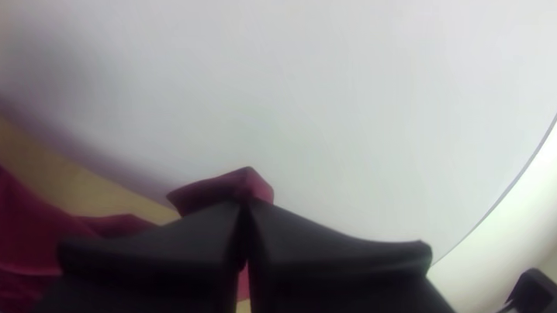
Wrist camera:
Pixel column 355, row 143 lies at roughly 441 mm from the camera.
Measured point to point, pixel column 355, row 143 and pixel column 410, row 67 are 157 mm apart.
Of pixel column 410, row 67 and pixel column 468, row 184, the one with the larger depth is pixel column 468, row 184.
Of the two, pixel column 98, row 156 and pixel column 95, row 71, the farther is pixel column 98, row 156.
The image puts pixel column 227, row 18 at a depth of 332 mm.
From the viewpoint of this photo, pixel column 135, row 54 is 364 mm away.
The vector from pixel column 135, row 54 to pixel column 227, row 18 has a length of 168 mm.
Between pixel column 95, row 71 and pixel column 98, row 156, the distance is 203 mm.
